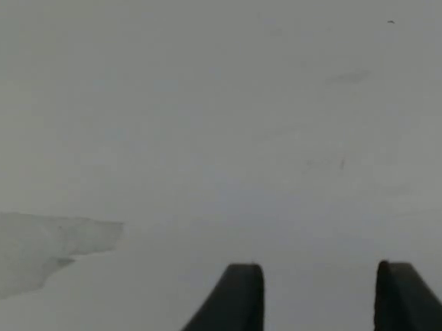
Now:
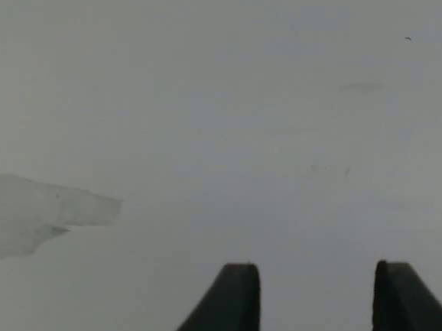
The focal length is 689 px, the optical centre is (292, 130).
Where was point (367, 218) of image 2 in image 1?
[368, 208]
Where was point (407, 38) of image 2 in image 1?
[392, 23]
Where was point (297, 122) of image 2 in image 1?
[289, 122]
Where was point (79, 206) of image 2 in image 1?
[81, 235]
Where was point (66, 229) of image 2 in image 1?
[72, 259]
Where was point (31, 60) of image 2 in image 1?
[22, 98]
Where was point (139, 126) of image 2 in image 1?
[133, 148]
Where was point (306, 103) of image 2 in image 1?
[296, 102]
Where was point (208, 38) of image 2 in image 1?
[193, 51]
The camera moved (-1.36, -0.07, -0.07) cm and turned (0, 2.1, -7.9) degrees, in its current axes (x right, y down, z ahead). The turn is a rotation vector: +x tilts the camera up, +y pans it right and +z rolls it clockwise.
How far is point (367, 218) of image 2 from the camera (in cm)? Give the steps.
Same point in image 1: (368, 208)
Lens distortion: small
With the camera's turn undone = (368, 208) rotated by (0, -2.1, 7.9) degrees = (331, 216)
Shift in x = 331 - 367 = -36 px
Pixels from centre = 331 - 292 = 39 px
Depth = (focal length × move right - pixels from centre × move ahead) / shift = (689 × (-1.36) - 39 × (-0.07)) / (-36) = (-937.04 - (-2.73)) / (-36) = -934.31 / (-36) = 26.0 cm
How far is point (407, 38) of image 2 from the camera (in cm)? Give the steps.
Same point in image 1: (392, 23)
Lens distortion: small
With the camera's turn undone = (392, 23) rotated by (0, -2.1, 7.9) degrees = (380, 36)
Shift in x = 380 - 407 = -27 px
Pixels from centre = 380 - 292 = 88 px
Depth = (focal length × move right - pixels from centre × move ahead) / shift = (689 × (-1.36) - 88 × (-0.07)) / (-27) = (-937.04 - (-6.16)) / (-27) = -930.88 / (-27) = 34.5 cm
